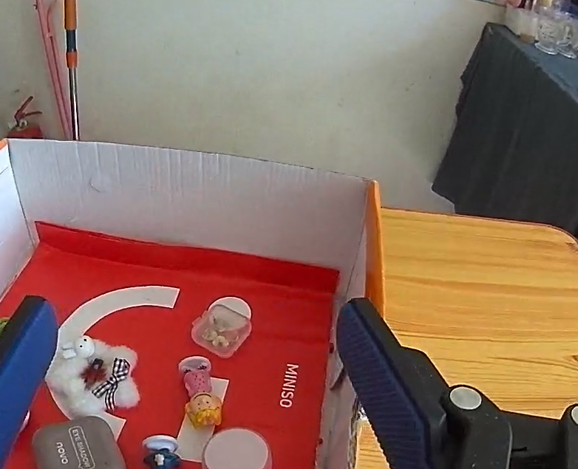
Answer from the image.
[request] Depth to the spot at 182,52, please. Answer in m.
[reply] 1.201 m
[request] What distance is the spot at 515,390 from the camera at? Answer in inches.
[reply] 12.1 in
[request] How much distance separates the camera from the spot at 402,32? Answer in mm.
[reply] 1127 mm
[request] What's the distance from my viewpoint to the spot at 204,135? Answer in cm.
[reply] 138.1 cm
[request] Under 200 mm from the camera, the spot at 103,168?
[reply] no
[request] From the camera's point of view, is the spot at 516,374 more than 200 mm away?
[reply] yes
